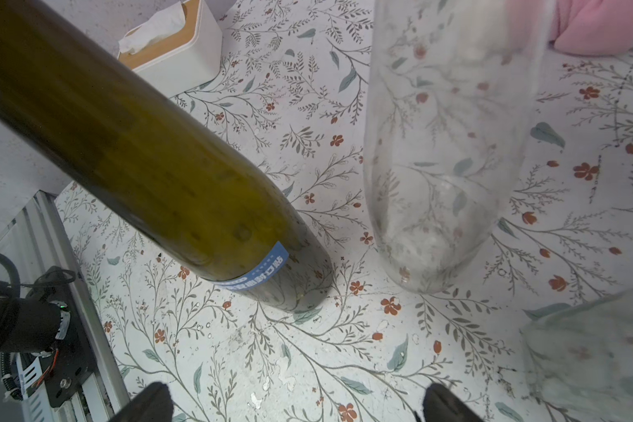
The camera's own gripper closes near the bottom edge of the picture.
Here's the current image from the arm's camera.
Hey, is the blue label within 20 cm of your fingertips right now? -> yes
